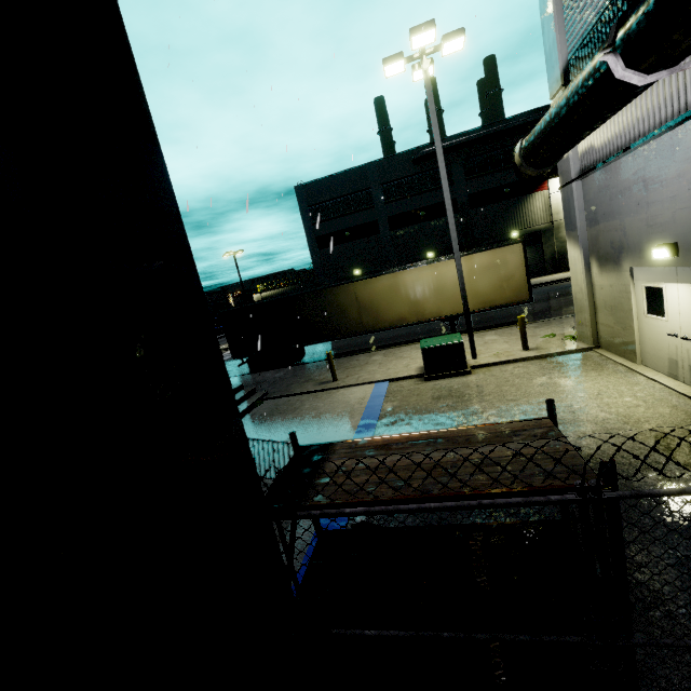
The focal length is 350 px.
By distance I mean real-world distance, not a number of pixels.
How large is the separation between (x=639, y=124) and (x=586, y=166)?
8.00 feet

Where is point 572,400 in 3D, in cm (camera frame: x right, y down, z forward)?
(517, 124, 786)

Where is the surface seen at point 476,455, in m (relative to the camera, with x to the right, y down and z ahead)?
(1.06, 0.88, 2.78)

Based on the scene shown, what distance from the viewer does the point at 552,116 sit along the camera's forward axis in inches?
286

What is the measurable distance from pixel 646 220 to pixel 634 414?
164 inches

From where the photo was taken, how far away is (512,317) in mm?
19031

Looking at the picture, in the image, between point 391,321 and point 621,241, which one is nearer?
point 621,241

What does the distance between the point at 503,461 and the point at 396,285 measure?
14.4 meters

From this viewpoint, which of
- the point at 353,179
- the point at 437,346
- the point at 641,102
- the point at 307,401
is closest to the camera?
the point at 641,102

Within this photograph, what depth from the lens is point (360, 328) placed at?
17.2m

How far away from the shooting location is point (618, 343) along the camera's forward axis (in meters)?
9.52

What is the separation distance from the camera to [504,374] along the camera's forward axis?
1047 centimetres

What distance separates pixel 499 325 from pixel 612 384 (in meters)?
10.1

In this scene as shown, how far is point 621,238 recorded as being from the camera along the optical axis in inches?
332

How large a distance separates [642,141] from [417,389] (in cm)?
765

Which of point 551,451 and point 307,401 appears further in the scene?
point 307,401

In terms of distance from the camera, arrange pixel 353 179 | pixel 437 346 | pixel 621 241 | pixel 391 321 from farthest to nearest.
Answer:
pixel 353 179, pixel 391 321, pixel 437 346, pixel 621 241

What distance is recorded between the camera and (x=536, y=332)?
1388 centimetres

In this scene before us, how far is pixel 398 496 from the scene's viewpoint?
2.48 metres

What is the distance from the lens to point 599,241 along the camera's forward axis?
9.47 m

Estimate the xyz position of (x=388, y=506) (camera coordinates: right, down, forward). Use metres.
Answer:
(0.29, 1.09, 2.32)

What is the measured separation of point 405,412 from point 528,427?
6.39m

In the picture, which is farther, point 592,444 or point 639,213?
point 639,213
